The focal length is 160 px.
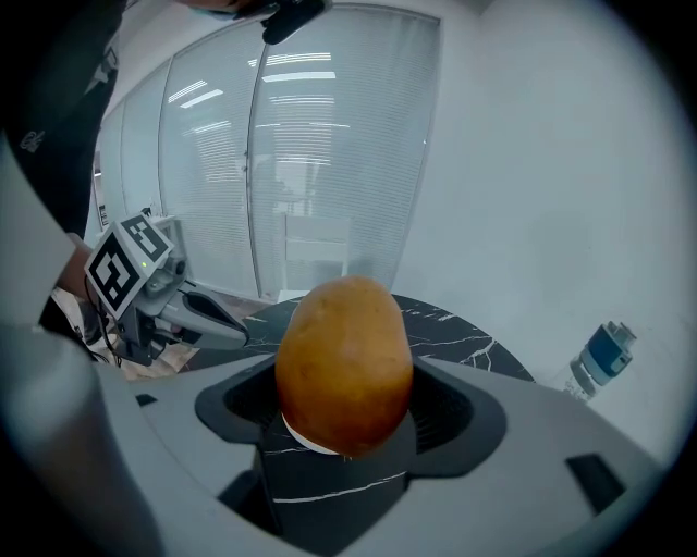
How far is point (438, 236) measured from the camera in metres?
0.913

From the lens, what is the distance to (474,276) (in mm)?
626

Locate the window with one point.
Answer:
(293,130)

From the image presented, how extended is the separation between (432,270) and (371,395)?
1014 mm

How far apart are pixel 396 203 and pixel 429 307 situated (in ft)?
2.387

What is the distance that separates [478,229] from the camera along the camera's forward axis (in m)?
0.623

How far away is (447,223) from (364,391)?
103.3 centimetres

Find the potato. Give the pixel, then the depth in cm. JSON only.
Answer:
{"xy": [343, 364], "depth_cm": 6.8}

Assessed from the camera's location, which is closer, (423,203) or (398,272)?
(423,203)

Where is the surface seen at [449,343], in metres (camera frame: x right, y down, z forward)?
(0.248, 0.164, 0.350)

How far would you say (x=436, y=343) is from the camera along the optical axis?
34.9 cm

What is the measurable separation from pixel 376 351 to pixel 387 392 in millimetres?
22

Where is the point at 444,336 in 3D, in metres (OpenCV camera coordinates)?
(0.245, 0.152, 0.367)

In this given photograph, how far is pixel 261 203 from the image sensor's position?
989 mm

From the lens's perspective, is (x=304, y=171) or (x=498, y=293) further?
(x=304, y=171)

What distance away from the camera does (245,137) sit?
0.767 metres

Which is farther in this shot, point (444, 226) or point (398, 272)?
point (398, 272)

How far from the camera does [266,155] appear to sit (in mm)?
838

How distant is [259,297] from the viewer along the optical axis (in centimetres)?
135.2
